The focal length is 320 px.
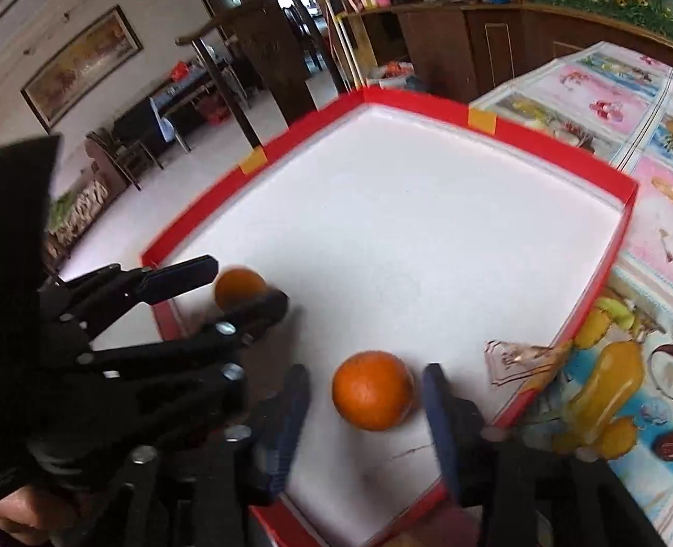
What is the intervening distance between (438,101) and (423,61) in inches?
57.31

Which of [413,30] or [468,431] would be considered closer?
[468,431]

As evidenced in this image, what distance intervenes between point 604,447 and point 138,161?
4.084 m

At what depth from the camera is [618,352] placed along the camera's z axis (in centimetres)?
10.5

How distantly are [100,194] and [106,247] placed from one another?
1135mm

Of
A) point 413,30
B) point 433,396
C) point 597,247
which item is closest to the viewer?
point 433,396

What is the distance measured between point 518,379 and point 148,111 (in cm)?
453.9

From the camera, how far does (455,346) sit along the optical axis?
0.440 ft

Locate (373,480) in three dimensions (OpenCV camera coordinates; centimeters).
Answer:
(1.4, 8.5, 11.4)

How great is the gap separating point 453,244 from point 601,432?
123mm

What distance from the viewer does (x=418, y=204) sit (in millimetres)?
192

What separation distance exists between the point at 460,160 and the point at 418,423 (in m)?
0.173

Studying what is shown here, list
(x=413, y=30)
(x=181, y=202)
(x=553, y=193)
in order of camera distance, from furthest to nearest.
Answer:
(x=181, y=202)
(x=413, y=30)
(x=553, y=193)

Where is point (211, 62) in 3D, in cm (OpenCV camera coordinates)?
(-39.1, -64.1, 77.5)

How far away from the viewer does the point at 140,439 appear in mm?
68

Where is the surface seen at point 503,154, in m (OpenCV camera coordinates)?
(0.115, -0.086, 0.194)

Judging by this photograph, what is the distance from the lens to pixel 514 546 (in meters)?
0.035

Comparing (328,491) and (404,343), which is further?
(404,343)

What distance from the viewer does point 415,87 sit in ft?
4.436

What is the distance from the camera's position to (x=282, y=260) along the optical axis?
0.657ft

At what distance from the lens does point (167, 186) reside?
8.669ft

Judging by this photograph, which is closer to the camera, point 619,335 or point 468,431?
point 468,431

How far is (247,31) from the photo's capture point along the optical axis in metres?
0.773
